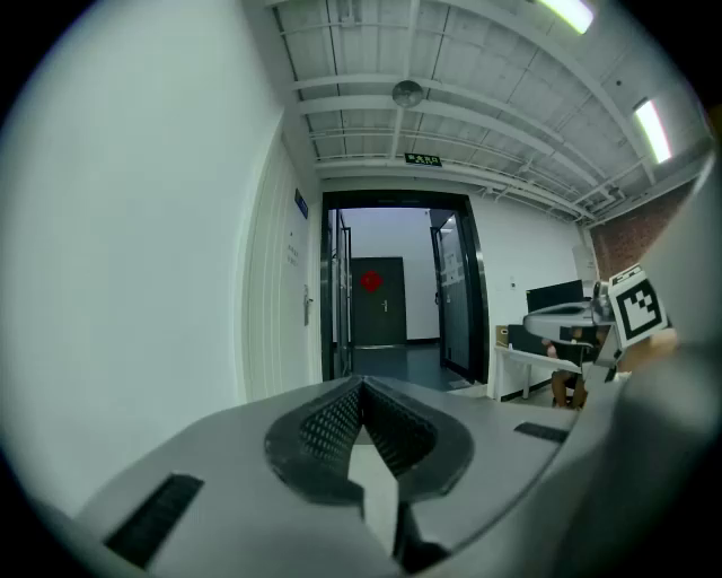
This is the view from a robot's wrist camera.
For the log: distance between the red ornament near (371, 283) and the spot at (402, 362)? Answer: 2.27 m
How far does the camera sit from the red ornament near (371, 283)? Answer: 4.53 m
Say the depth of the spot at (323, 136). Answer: 1.36 m
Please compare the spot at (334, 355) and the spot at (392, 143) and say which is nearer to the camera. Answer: the spot at (392, 143)
